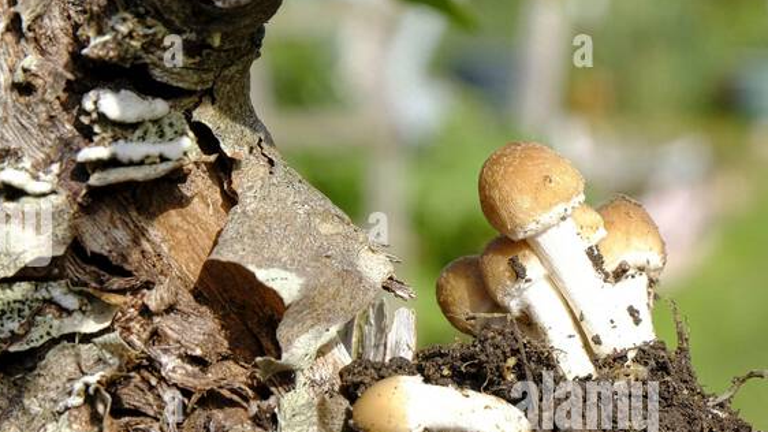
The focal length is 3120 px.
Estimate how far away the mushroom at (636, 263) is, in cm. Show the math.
Edge pixels: (605, 202), (654, 339)
Physical size ≈ 2.7 cm
Size in pixels = √((654 − 605)² + (339 − 202)²) = 145 px
Distance from the camera = focal length × physical size ÷ size in pixels = 3120 × 2.7 ÷ 145 = 58.1 cm
